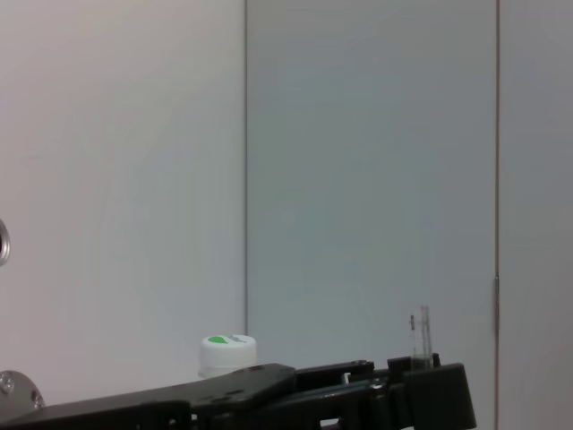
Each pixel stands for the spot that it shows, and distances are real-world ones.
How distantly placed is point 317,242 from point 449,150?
21.5 centimetres

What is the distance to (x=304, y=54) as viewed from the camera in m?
0.689

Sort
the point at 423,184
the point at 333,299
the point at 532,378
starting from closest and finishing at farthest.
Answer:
the point at 532,378 < the point at 423,184 < the point at 333,299

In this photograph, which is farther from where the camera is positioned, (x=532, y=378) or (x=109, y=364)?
(x=109, y=364)

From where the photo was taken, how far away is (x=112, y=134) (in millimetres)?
705

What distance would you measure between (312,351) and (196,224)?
241 mm

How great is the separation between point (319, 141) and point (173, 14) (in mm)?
282

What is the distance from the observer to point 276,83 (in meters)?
0.739

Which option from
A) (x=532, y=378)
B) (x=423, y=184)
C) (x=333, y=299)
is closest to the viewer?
(x=532, y=378)

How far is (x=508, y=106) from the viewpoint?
1.521 ft

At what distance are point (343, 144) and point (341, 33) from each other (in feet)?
0.424

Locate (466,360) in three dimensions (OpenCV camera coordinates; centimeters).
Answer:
(15.8, 13.0, 49.4)

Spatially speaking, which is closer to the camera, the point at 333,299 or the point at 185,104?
the point at 333,299

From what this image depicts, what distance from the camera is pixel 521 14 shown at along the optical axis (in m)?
0.455

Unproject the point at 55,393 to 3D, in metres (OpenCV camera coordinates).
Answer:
(-0.292, 0.219, 0.676)

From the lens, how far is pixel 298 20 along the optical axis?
701 mm

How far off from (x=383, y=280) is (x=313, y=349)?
0.500 feet

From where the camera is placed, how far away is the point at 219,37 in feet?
2.567

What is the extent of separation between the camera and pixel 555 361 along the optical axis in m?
0.430

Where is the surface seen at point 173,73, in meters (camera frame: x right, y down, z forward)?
(-0.164, -0.197, 0.749)

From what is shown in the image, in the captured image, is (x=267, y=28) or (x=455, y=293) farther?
(x=267, y=28)

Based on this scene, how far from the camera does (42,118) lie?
2.178 ft

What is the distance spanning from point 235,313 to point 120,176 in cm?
25.5
